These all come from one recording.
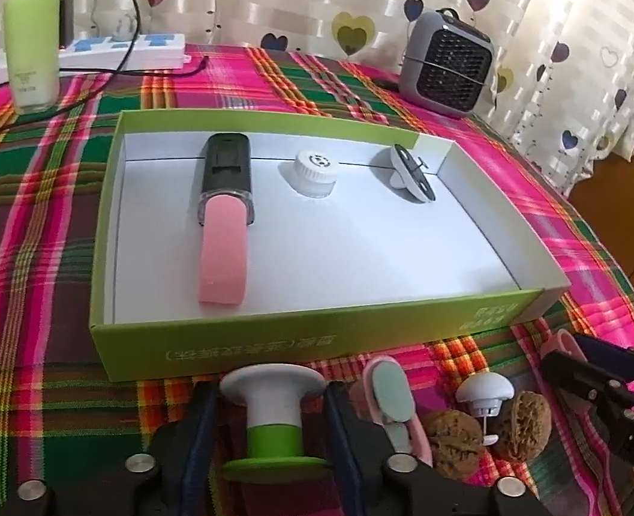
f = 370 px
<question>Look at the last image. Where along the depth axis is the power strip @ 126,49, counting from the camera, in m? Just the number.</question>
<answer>0.298</answer>
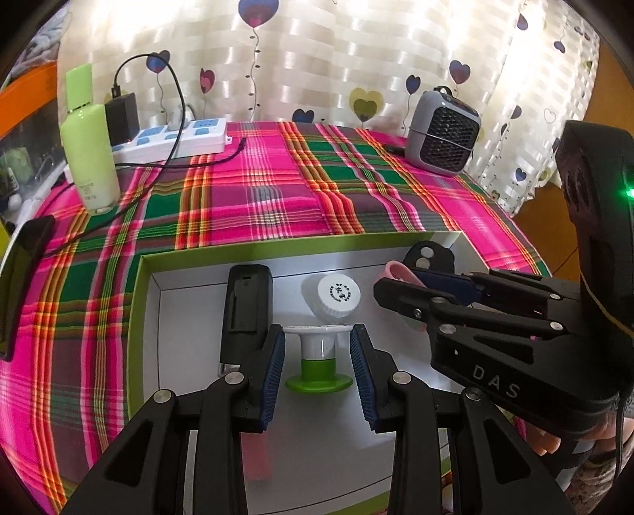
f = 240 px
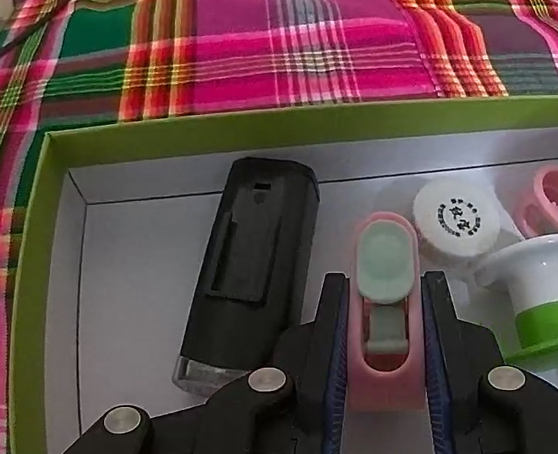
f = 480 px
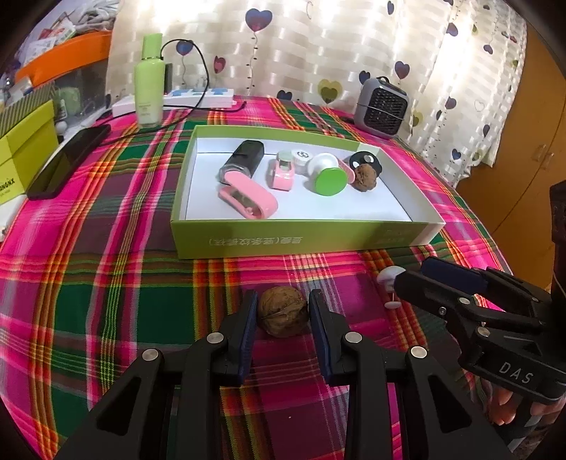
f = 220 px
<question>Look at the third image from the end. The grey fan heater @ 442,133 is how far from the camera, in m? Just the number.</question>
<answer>0.279</answer>
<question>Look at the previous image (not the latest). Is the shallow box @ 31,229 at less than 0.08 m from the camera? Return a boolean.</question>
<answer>false</answer>
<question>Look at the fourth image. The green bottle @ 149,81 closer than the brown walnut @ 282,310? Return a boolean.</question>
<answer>false</answer>
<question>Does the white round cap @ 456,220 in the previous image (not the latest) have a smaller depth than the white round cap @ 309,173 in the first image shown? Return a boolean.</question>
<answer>true</answer>
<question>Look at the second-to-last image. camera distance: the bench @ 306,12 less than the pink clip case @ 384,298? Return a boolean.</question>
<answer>false</answer>
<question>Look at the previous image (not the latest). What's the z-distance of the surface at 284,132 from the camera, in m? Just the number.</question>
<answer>0.130</answer>
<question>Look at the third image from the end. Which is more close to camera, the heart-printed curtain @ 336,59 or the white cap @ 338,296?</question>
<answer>white cap</answer>
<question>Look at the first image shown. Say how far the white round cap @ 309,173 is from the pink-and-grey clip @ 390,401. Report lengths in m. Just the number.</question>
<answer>0.134</answer>
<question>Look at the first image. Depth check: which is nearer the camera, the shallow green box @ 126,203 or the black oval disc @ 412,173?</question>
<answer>shallow green box</answer>
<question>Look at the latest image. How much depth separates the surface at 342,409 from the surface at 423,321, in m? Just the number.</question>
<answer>0.048</answer>
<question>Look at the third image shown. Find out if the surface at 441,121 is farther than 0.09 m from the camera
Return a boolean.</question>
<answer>true</answer>
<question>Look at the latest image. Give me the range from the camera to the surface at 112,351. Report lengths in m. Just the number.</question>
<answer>0.084</answer>
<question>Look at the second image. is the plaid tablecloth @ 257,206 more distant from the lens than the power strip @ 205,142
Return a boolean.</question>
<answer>false</answer>
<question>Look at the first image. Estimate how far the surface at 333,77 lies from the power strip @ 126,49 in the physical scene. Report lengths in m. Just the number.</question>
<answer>0.248</answer>
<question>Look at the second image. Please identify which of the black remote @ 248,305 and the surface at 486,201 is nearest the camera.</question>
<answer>black remote @ 248,305</answer>
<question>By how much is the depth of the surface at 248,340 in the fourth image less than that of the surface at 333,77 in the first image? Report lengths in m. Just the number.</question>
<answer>0.350</answer>
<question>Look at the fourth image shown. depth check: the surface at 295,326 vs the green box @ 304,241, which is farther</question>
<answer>green box @ 304,241</answer>
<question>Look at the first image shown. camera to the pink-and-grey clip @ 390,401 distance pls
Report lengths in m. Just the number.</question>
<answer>0.117</answer>
